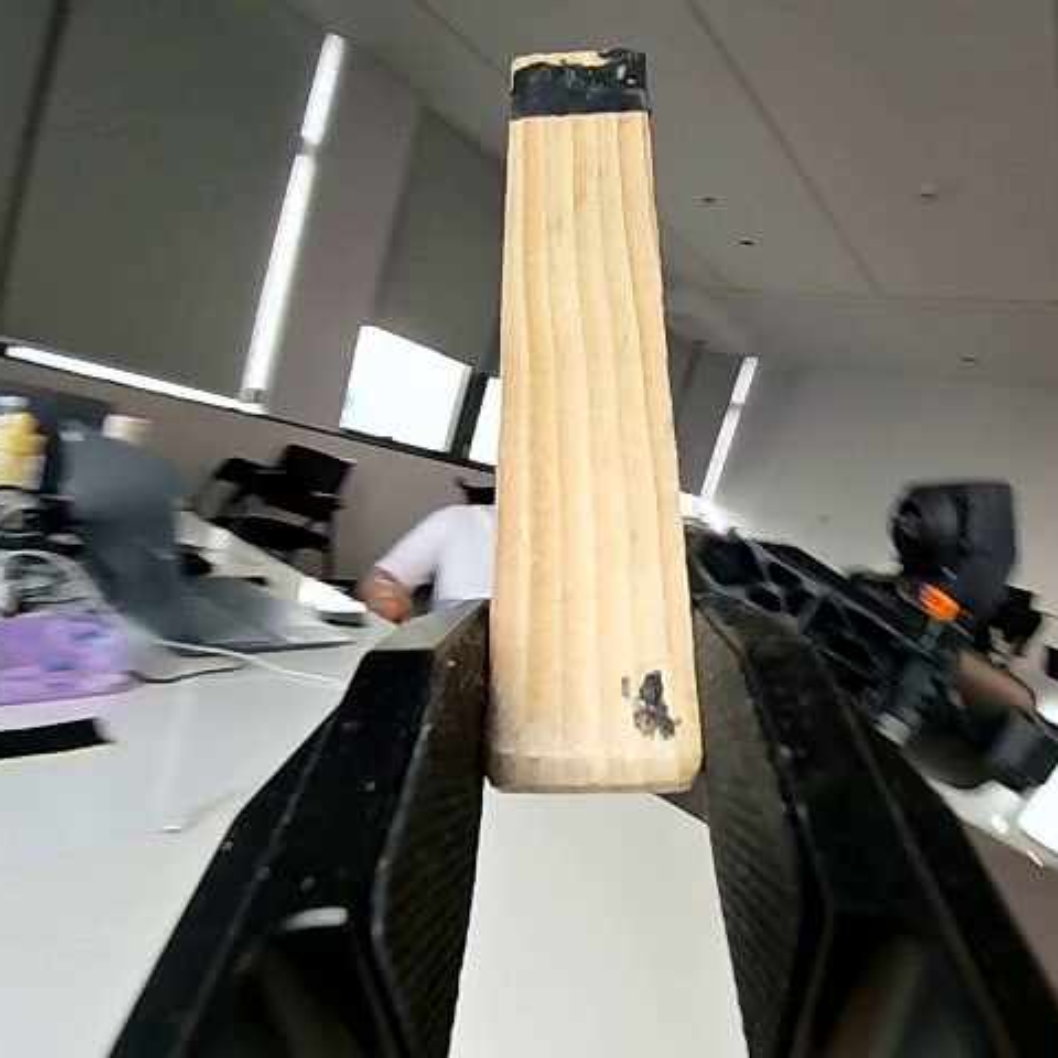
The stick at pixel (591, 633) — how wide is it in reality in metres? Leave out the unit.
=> 0.027
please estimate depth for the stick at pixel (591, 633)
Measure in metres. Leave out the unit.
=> 0.093
